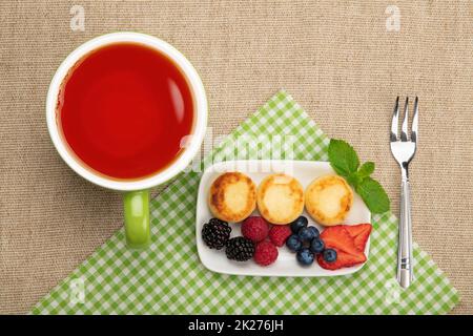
<question>From where this photo was taken, how far away is the mint sprig? Use a full sentence.</question>
<answer>In camera coordinates, the mint sprig has a depth of 68.6 centimetres.</answer>
<question>From the camera, how far is the white rectangular plate? Use a full sentence.</question>
<answer>The estimated depth of the white rectangular plate from the camera is 69.0 centimetres.</answer>
<question>the green ceramic mug further from lens than the green checkered napkin
Return a boolean.</question>
<answer>false</answer>
<question>How far into the scene is the spot at pixel (228,61), counting from the camera? Use a full sentence.</question>
<answer>From the viewpoint of this photo, the spot at pixel (228,61) is 71.3 centimetres away.</answer>
<question>Estimate the distance between the camera and the strawberry slice at (342,260). Use a full sentence.</question>
<answer>The strawberry slice at (342,260) has a depth from the camera of 68.2 centimetres.</answer>
